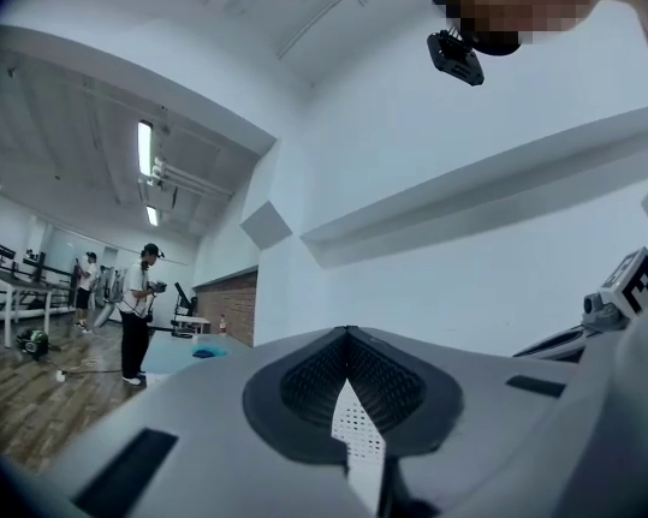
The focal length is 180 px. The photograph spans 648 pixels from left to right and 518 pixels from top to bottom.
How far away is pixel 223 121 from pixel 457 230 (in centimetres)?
134.3

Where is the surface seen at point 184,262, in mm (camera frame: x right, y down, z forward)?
(-4133, 187, 4769)

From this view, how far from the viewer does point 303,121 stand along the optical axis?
1.186 meters

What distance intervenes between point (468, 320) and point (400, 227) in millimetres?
407

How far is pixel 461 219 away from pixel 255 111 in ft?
4.178

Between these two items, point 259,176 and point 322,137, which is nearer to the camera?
point 322,137

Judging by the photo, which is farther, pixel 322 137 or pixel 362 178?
pixel 322 137

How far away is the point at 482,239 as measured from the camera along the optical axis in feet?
1.442

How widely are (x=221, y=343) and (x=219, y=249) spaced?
1.474m

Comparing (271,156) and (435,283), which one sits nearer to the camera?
(435,283)

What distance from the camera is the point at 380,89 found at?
655mm

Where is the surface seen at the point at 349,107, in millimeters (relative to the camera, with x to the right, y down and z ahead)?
(127, -852, 813)

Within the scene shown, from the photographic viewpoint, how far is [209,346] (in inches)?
49.84

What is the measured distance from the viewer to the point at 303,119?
46.95 inches

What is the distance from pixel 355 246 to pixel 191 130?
2.522 metres

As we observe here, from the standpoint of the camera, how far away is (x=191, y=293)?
188.04 inches

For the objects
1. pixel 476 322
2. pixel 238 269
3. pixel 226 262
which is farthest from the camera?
pixel 226 262

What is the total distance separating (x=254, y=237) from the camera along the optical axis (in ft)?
3.608

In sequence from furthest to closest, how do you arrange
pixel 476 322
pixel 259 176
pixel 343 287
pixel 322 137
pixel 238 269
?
pixel 238 269 → pixel 259 176 → pixel 322 137 → pixel 343 287 → pixel 476 322

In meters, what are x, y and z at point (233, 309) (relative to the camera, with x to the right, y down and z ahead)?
(-1.011, 0.576, 1.942)

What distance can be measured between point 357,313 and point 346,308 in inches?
2.50

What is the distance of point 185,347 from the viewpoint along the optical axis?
3.759ft

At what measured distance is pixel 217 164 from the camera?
2.387 metres
